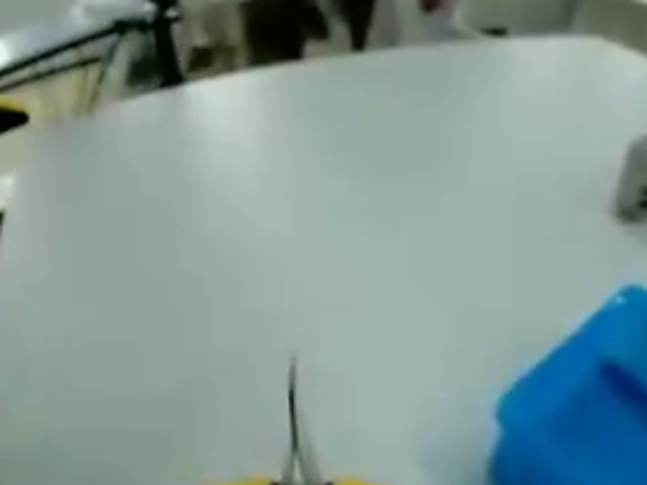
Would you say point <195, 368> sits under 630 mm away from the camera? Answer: Yes.
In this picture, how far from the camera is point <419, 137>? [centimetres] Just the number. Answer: 49.2
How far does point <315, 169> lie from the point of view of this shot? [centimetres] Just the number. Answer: 44.3
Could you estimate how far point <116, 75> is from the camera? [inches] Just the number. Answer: 74.5
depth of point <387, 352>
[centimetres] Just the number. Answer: 26.9
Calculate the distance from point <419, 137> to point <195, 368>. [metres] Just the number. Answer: 0.337
